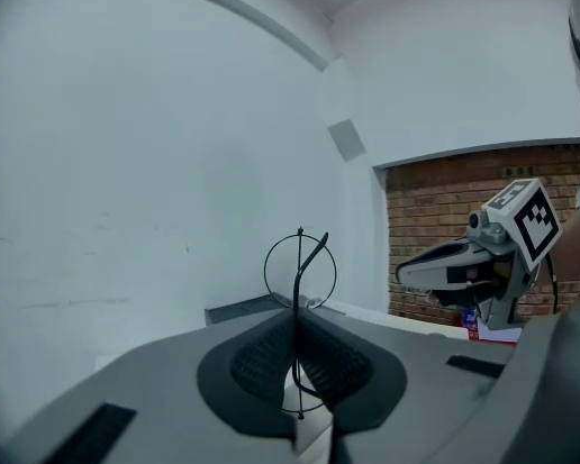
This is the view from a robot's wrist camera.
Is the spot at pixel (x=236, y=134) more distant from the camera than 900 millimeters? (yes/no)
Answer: no
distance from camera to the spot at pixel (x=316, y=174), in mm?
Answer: 815 millimeters
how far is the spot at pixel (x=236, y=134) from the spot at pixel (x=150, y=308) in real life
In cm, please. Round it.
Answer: 61 centimeters
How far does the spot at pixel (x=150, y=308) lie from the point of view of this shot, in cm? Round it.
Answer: 37 centimeters
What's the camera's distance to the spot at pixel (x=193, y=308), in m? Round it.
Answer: 0.45 meters
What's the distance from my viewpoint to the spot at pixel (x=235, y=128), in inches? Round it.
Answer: 21 inches
